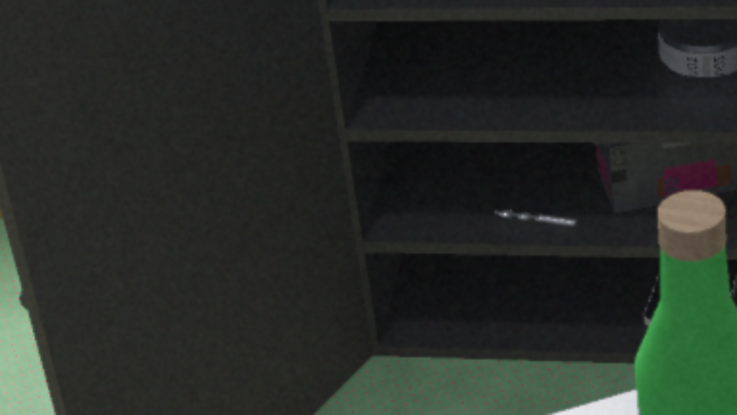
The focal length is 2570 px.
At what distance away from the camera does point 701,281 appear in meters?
1.181

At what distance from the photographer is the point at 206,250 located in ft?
7.243

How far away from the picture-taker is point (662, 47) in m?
2.323

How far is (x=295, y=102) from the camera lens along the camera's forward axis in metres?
2.252

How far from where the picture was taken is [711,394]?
120.6cm
